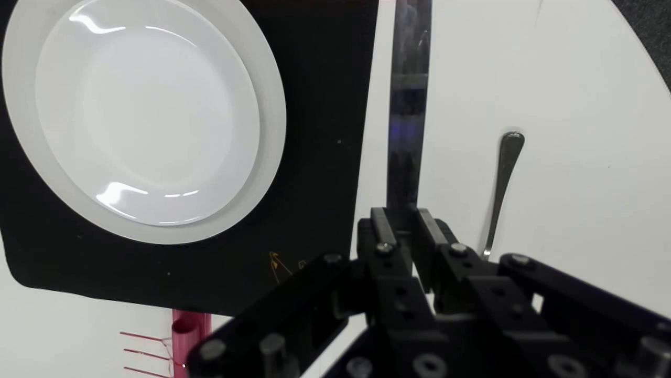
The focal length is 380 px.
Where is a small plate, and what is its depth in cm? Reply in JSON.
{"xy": [158, 105], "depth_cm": 32.1}
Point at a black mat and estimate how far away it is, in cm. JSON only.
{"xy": [314, 184], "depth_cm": 34.9}
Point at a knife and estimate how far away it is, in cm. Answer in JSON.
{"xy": [406, 115], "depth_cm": 16.1}
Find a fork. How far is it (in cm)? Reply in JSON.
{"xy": [508, 158], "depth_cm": 33.2}
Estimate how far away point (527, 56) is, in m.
0.30
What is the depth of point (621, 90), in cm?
30.9
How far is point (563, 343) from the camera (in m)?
0.08
